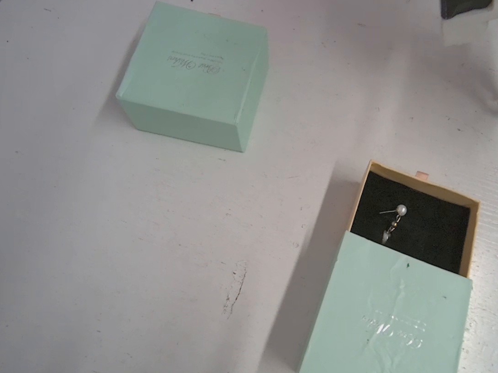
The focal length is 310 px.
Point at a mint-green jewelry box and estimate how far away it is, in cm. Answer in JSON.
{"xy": [193, 80], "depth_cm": 22.8}
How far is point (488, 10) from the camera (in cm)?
20.1
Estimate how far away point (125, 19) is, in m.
0.289
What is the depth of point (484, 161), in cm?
27.3
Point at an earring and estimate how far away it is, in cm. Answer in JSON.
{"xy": [401, 208], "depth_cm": 23.0}
